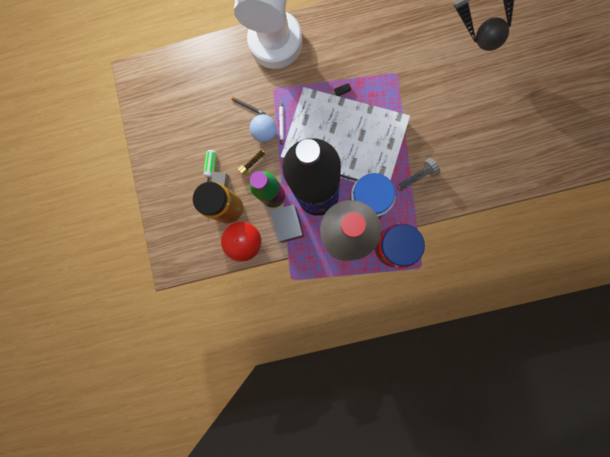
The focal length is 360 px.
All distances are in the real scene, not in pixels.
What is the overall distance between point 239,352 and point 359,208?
1130 millimetres

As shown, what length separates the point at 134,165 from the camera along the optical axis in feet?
2.66

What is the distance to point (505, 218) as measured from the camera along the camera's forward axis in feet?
4.63

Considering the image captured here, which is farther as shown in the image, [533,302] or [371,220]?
[533,302]

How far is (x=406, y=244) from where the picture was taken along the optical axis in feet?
2.14

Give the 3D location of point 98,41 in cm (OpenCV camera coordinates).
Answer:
(-92.3, -83.8, 162.1)

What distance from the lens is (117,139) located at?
1570 millimetres

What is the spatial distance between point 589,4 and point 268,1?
68.4 cm

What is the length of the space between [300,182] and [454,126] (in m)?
0.43

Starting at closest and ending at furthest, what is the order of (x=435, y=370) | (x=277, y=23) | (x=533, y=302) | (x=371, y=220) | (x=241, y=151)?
(x=371, y=220)
(x=277, y=23)
(x=241, y=151)
(x=435, y=370)
(x=533, y=302)

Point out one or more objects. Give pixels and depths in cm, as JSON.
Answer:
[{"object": "ball", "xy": [263, 128], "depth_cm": 73.7}, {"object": "bolt", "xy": [427, 170], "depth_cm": 73.2}, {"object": "plug", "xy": [341, 90], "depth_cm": 77.5}]

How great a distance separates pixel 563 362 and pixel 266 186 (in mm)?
732

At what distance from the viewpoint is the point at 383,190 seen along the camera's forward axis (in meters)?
0.62

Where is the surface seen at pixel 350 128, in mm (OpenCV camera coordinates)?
(93, -206, 744)

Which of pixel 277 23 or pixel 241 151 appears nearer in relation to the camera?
pixel 277 23

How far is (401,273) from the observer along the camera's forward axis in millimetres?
1424

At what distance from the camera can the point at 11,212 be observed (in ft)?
5.18

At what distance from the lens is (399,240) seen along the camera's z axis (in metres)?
0.65
